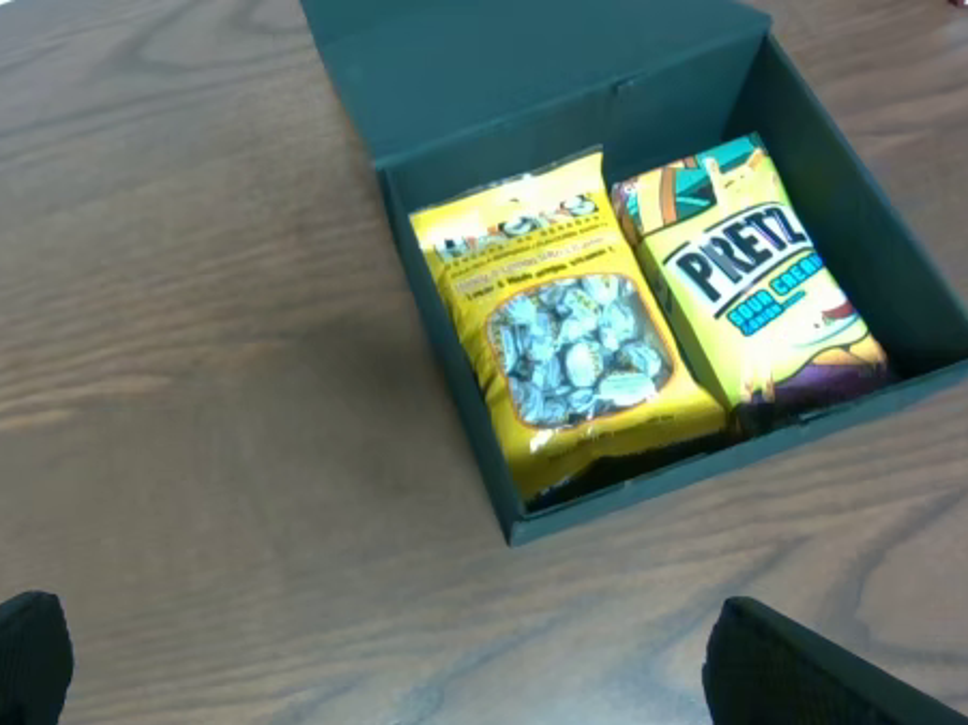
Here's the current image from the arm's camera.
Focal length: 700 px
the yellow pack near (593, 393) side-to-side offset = right 102 mm
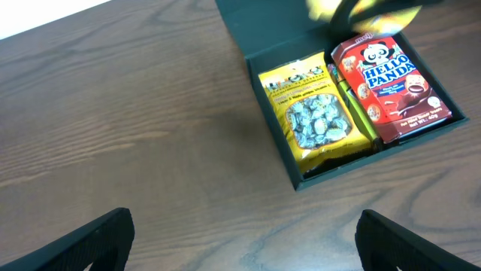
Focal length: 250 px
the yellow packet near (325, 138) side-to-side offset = right 111 mm
